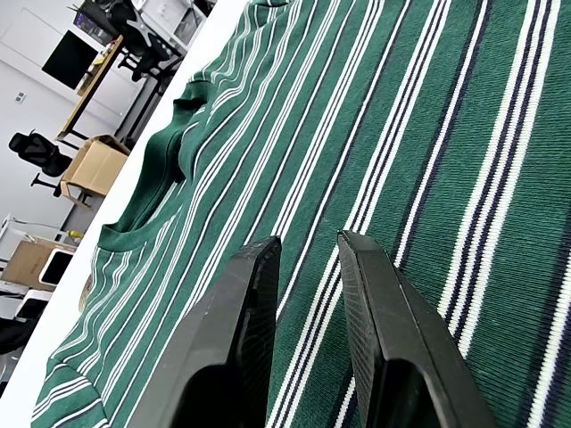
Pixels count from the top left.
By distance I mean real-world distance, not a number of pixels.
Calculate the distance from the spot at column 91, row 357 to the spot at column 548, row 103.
13.4 inches
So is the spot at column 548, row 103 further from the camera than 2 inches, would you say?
yep
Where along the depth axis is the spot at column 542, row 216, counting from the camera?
3.3 inches
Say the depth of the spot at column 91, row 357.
9.2 inches
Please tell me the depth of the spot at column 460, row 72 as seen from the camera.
4.8 inches
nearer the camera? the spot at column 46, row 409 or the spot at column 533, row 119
the spot at column 533, row 119
